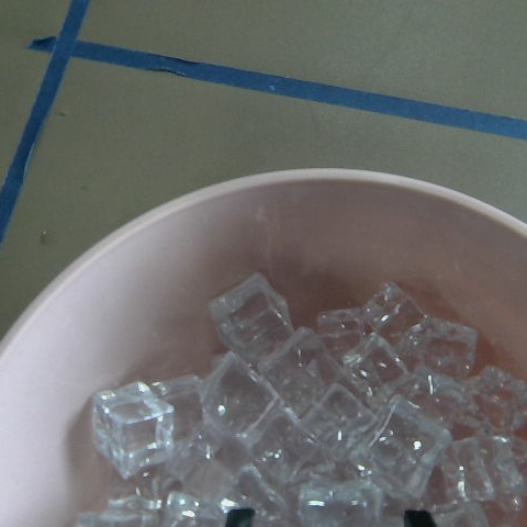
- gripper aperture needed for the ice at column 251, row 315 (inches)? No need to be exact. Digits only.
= 1
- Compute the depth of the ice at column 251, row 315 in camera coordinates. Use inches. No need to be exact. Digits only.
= 8
